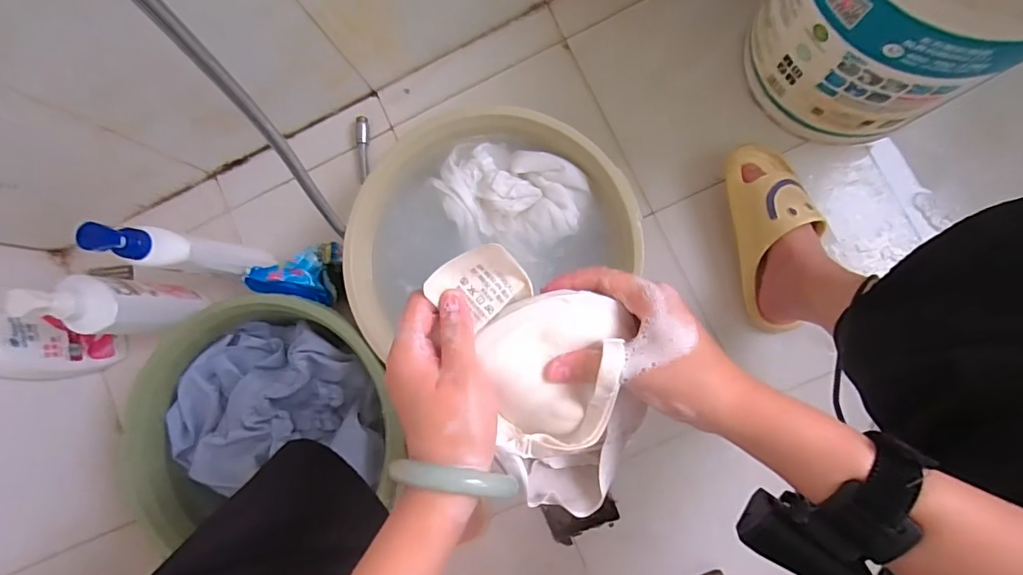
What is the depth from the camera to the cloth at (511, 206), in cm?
62.3
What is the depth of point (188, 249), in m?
0.612
